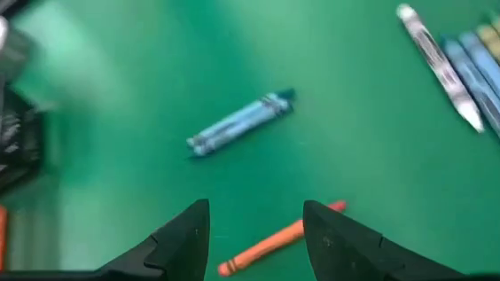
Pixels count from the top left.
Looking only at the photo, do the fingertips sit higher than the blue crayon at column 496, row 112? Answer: No.
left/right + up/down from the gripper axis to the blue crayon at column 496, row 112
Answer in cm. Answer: Move 13.4 cm right and 2.8 cm up.
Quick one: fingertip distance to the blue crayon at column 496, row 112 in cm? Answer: It measures 14.9 cm.
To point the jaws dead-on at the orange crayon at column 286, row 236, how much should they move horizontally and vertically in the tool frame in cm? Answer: 2.5 cm right and 5.1 cm down.
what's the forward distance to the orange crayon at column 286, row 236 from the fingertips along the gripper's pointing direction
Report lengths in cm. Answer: Estimated 5.9 cm.
